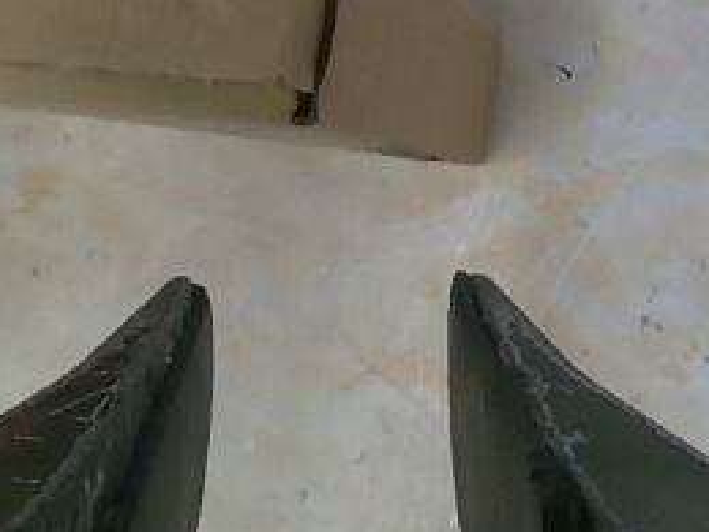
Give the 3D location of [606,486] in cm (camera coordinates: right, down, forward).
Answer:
(1.8, 1.5, 8.4)

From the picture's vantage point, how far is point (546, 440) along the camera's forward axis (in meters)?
0.094

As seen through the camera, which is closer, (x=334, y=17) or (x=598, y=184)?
(x=334, y=17)

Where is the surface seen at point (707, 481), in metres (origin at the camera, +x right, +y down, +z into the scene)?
(0.026, 0.016, 0.088)

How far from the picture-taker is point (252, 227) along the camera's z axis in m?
0.295

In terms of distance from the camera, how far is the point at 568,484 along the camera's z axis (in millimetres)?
85

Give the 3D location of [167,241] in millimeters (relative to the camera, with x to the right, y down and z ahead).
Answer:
(-47, -7, 301)

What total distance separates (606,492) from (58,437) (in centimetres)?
4.2

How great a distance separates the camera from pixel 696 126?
0.868ft

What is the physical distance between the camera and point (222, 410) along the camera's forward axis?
301mm

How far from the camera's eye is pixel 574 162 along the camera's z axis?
0.273 meters

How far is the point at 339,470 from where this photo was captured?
0.294m

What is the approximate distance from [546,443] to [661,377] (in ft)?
0.612

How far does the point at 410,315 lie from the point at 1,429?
19.3 cm

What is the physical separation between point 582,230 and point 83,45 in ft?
0.504

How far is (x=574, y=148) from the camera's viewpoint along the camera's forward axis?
272mm

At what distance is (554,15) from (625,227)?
5.2 centimetres

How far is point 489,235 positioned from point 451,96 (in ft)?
0.195

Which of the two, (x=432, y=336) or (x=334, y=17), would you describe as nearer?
(x=334, y=17)

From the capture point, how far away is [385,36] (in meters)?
0.172
